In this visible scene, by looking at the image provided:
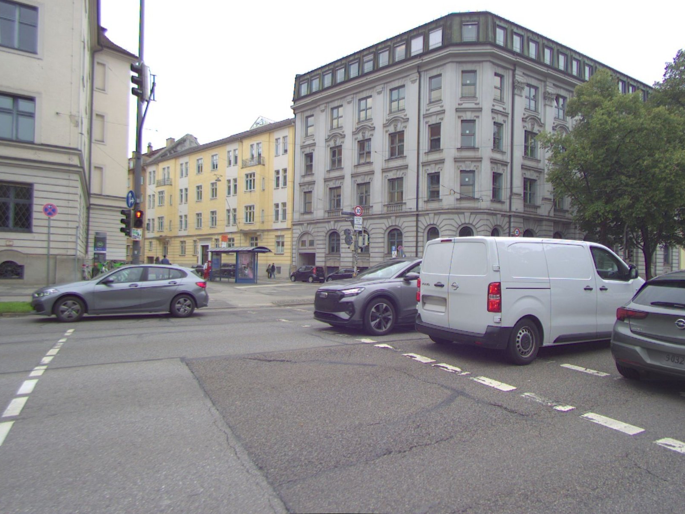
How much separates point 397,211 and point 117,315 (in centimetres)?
3025

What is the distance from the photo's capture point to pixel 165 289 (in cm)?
1149

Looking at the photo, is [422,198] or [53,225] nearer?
[53,225]

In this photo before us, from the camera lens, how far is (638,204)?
25.9 metres

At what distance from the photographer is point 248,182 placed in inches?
2141

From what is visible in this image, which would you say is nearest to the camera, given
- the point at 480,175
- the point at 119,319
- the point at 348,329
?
the point at 348,329

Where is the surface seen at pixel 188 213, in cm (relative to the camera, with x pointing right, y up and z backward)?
(-2287, 621, -6248)

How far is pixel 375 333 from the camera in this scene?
8435mm

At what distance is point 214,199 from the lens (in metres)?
58.5

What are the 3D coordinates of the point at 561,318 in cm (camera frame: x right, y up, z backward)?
(346, -92, -666)

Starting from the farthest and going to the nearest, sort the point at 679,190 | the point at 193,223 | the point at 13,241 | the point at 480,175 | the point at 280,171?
the point at 193,223 → the point at 280,171 → the point at 480,175 → the point at 679,190 → the point at 13,241

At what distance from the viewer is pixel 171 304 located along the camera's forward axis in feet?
38.0

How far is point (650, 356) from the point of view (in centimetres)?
445

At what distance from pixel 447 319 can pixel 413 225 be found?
3268 centimetres

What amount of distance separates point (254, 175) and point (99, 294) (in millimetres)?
42471

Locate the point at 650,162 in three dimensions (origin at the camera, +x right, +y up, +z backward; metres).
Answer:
(18.44, 5.41, -25.33)

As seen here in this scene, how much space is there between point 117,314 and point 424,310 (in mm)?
9238

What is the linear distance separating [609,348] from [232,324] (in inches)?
290

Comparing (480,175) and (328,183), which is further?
(328,183)

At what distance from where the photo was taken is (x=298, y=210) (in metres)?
48.2

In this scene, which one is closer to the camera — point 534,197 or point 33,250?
point 33,250

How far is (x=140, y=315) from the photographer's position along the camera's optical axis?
1174cm

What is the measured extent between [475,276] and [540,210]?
3765 cm
